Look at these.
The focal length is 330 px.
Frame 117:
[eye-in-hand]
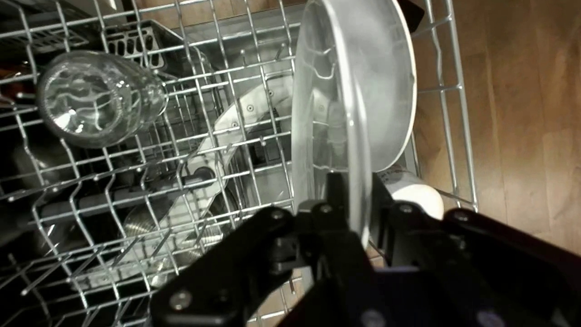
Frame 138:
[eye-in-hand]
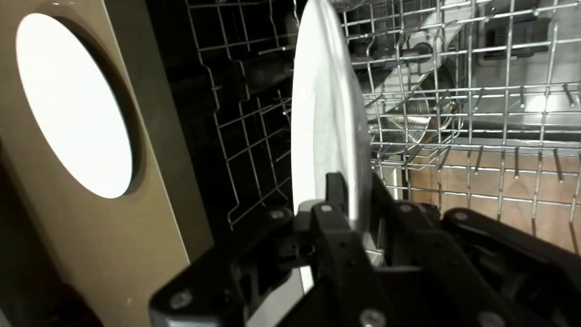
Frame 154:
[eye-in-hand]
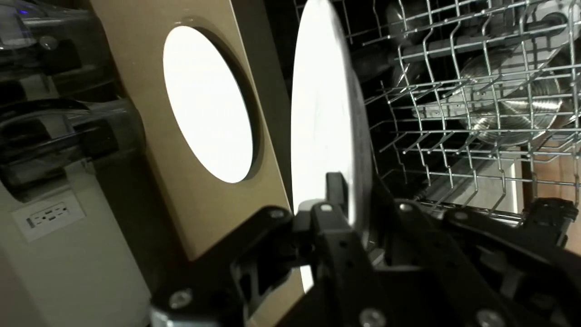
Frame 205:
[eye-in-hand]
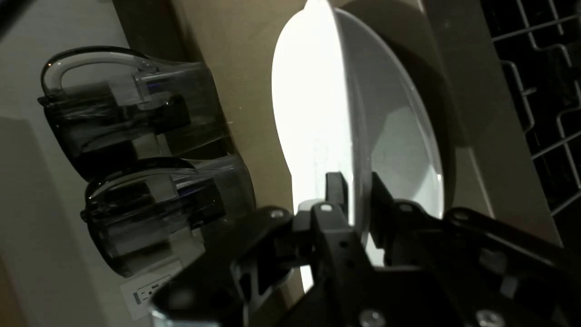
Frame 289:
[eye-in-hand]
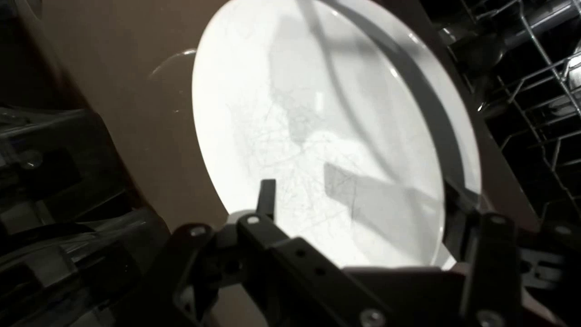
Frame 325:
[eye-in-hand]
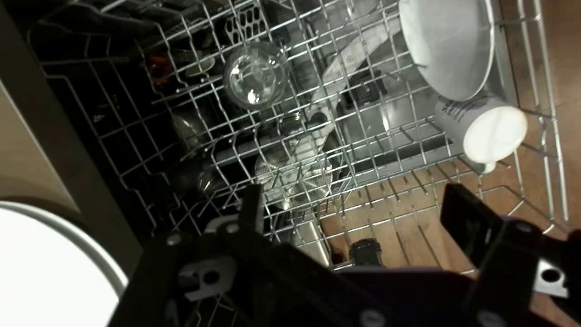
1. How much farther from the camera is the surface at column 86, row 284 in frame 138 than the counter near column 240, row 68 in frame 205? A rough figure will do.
21 centimetres
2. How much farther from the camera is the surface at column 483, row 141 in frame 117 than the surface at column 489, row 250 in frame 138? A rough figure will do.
98 centimetres
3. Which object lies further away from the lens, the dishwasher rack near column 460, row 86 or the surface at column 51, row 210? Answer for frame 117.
the surface at column 51, row 210
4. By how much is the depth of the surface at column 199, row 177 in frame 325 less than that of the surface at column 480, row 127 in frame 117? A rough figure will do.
51 centimetres
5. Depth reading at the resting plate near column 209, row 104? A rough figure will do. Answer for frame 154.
41 centimetres
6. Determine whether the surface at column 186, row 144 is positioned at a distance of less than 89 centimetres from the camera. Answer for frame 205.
yep
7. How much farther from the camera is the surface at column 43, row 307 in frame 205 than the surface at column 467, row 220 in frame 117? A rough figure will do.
50 centimetres
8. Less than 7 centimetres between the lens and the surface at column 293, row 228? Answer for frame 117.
nope
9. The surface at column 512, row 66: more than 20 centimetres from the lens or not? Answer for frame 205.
yep
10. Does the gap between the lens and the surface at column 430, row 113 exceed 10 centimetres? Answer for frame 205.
yep
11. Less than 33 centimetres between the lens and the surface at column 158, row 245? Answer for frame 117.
nope
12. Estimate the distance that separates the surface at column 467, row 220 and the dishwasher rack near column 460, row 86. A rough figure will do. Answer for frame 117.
22 centimetres
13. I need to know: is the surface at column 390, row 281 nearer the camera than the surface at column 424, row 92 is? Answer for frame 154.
yep
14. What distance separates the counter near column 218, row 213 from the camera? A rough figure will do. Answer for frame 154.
59 centimetres
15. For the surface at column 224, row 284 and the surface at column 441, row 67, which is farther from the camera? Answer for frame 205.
the surface at column 441, row 67
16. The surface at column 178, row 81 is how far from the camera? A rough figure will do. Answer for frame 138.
45 centimetres
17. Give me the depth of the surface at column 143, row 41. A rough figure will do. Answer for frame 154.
54 centimetres
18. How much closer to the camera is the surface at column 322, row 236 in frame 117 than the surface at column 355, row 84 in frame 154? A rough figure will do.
4 centimetres
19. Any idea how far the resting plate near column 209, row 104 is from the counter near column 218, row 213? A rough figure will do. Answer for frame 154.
24 centimetres
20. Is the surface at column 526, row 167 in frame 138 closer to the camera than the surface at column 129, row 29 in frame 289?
nope
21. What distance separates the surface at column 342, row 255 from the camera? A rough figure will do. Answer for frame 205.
9 centimetres
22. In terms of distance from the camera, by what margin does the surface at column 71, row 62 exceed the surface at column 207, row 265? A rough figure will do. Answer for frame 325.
32 centimetres
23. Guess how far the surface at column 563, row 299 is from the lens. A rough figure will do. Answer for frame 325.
11 centimetres
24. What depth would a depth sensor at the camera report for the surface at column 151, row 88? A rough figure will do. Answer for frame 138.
32 centimetres
